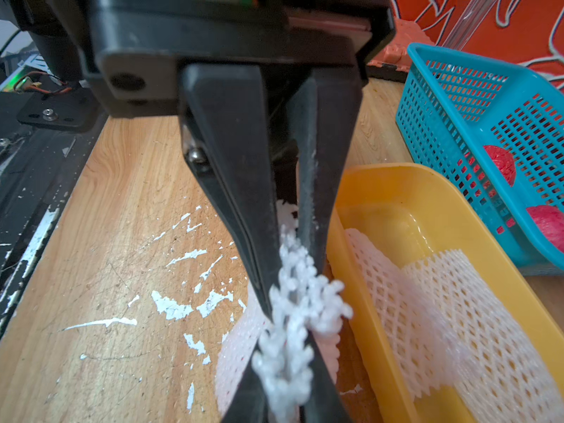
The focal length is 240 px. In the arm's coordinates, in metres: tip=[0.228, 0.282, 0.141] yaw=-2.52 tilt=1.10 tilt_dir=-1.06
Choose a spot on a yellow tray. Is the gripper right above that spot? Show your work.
Yellow tray: pixel (397, 201)
Spot straight below the gripper: (287, 341)
Gap right in the picture ≈ 0.175 m
Gap up in the picture ≈ 0.176 m
Picture right, in the arm's axes = (cos(yaw), sin(yaw)) = (cos(-2.52), sin(-2.52)) = (-0.813, -0.582)
Picture up, in the arm's axes = (-sin(yaw), cos(yaw)) = (0.582, -0.813)
Move = gap right × picture right + gap up × picture up = 0.175 × (-0.813, -0.582) + 0.176 × (0.582, -0.813) = (-0.040, -0.245) m
New position = tip + move = (0.228, 0.282) + (-0.040, -0.245) = (0.188, 0.037) m
Length of the move = √((-0.040)² + (-0.245)²) = 0.248 m
Lined up (within 0.02 m)? 0.248 ≥ 0.02, so no
